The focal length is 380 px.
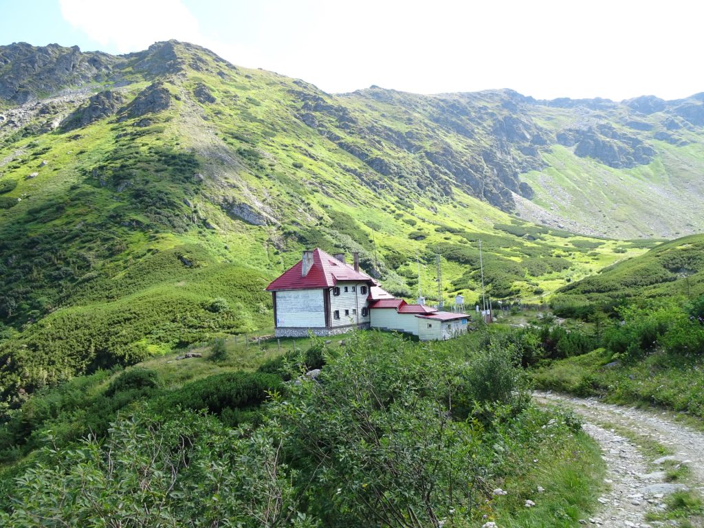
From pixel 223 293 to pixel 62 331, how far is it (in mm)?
14509

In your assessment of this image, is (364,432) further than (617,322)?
No

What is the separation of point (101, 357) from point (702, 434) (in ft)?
120

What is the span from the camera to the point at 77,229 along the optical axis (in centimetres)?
5219

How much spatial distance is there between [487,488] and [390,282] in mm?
57665

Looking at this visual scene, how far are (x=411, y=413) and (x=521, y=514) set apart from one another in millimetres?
2782

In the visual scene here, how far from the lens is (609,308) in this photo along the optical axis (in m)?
31.6

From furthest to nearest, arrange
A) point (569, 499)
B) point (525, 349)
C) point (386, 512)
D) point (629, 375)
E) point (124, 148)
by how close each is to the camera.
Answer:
1. point (124, 148)
2. point (525, 349)
3. point (629, 375)
4. point (569, 499)
5. point (386, 512)

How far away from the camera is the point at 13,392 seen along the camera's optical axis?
28.0 meters

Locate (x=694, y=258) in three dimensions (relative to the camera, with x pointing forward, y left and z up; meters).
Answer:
(46.53, -42.34, 0.72)

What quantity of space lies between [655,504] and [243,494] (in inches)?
277

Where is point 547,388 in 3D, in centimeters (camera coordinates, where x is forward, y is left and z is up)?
(1809, -942, -601)

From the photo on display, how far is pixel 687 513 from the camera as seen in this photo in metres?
5.99

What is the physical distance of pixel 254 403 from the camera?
46.9 ft

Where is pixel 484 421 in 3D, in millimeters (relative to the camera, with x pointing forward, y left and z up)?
(12617, -4443, -5274)

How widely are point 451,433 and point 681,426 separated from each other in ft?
29.7

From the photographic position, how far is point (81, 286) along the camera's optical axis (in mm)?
43344

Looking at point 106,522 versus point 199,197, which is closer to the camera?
point 106,522

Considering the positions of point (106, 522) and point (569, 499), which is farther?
point (569, 499)

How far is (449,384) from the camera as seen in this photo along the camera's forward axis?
739 cm

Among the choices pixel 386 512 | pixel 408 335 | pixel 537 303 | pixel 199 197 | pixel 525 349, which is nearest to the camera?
pixel 386 512

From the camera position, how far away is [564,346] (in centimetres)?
2111

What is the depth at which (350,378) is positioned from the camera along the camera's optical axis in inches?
234
